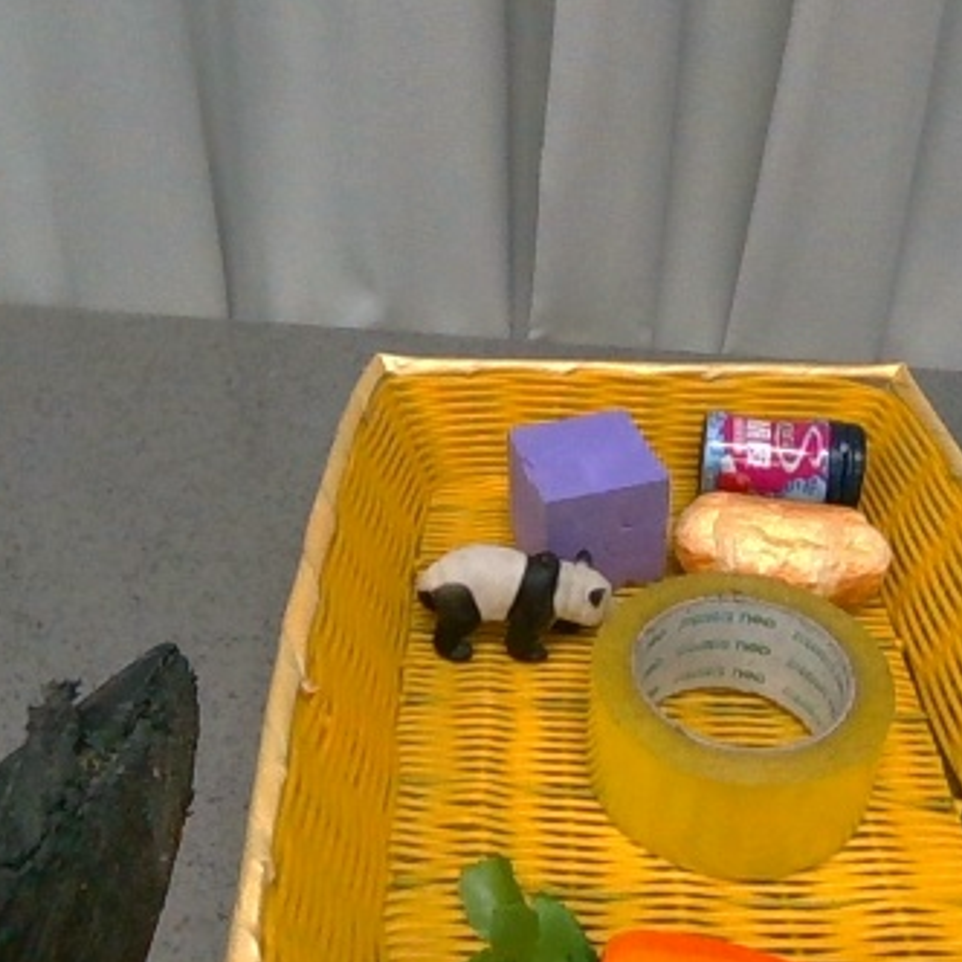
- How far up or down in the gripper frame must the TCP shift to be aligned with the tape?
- 8.5 inches down
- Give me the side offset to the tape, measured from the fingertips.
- 1.7 inches right
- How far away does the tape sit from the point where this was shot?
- 15.0 inches
